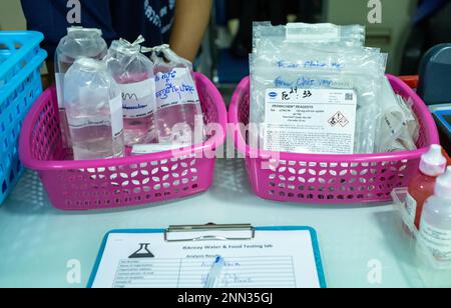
The z-distance from the camera to the sealed plastic bag near <134, 90> is 32.6 inches.
The printed paper form near <199, 259> and the pink plastic basket near <329, 167> sit about 6.7 inches from each other.
From where the picture was taken, the metal clipboard clip is about 30.3 inches away.
Seen from the camera, the printed paper form lies at a depth of 29.1 inches.
As far as I can tell, the pink plastic basket near <329, 167> is 30.5 inches from the camera.
The depth at the clipboard is 29.9 inches.
From the lens, the spot at <363, 142> is about 31.9 inches away.
Relative to the camera, the spot at <123, 0> sits at a depth of 41.7 inches.
